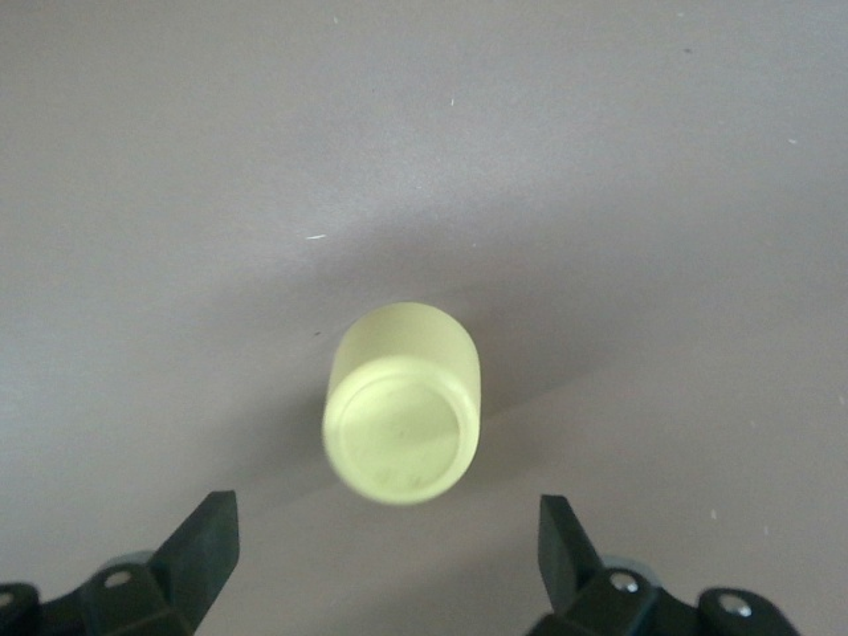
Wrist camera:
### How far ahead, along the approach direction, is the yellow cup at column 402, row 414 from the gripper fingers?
1.8 centimeters

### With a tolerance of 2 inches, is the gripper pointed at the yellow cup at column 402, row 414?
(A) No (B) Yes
B

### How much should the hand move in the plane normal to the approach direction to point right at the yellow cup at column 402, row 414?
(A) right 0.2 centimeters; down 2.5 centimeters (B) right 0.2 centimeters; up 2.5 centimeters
B

